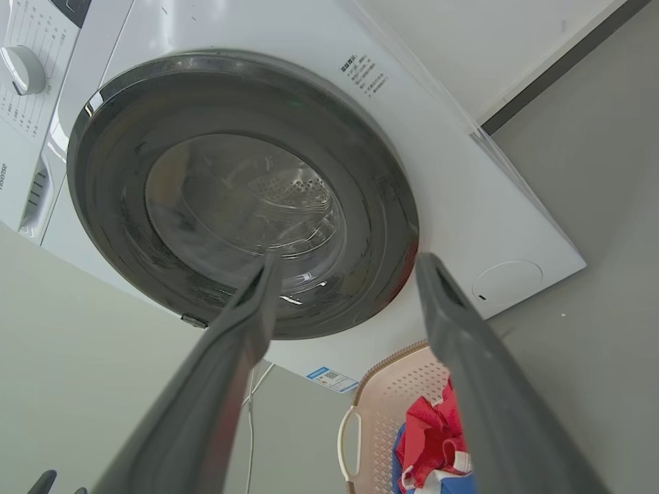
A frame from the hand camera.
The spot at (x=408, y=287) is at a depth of 0.58 m.
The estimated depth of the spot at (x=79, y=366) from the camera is 1.14 m.
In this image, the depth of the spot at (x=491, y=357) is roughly 0.07 m.
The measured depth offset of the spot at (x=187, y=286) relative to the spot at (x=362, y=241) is 0.12 m.
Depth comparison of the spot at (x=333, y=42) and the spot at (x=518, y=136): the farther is the spot at (x=518, y=136).
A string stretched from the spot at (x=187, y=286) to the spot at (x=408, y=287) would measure 0.39 m.
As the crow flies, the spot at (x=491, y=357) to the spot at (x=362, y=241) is 0.42 m.
